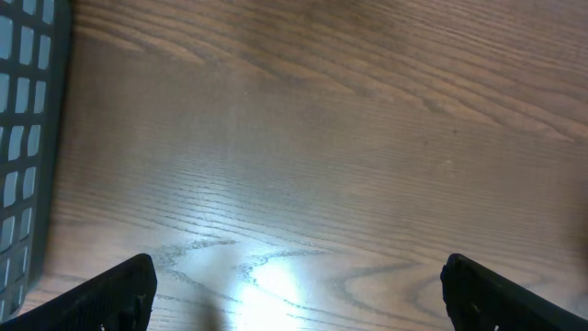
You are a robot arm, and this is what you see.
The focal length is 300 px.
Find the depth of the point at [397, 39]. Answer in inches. roughly 12.8 inches
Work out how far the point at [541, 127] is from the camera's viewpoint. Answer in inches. roughly 14.2 inches
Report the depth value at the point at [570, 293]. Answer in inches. roughly 15.7 inches
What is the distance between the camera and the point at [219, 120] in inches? roughly 12.4 inches
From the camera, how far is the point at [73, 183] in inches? roughly 12.0 inches
